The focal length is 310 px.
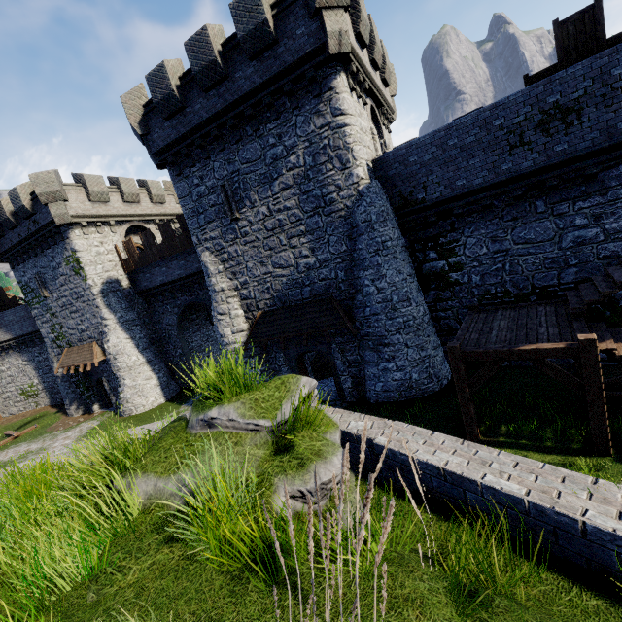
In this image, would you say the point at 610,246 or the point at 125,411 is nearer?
the point at 610,246

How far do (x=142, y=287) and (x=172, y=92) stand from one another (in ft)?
47.1

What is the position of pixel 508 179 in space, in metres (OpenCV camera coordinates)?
(7.02, -4.67, 11.03)

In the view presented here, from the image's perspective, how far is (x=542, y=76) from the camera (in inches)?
413

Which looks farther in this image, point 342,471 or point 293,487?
point 293,487

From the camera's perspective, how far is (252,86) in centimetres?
1254

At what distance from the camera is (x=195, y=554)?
3.04 m

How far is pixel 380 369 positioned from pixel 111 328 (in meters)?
19.4

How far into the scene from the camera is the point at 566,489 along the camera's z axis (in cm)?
265

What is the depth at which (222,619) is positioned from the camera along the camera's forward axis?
239 cm

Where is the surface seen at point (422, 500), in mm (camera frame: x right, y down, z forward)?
(1270, 2157, 3549)

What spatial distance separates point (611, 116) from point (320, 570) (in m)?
13.6

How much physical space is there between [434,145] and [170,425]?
12857 mm

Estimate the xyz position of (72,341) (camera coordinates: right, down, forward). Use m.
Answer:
(-18.93, 2.43, 24.67)

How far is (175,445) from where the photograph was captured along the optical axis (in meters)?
4.22

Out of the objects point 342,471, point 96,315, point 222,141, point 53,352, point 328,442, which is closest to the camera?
point 342,471

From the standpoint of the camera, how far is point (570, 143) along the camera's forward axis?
991cm

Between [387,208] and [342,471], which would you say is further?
[387,208]

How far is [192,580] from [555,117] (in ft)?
46.7

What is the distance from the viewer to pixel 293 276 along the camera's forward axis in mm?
14875

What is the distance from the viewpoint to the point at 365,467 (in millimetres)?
4398

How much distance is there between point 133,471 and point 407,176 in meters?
13.3

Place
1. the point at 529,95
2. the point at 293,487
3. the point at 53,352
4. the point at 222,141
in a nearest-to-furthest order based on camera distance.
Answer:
the point at 293,487
the point at 529,95
the point at 222,141
the point at 53,352
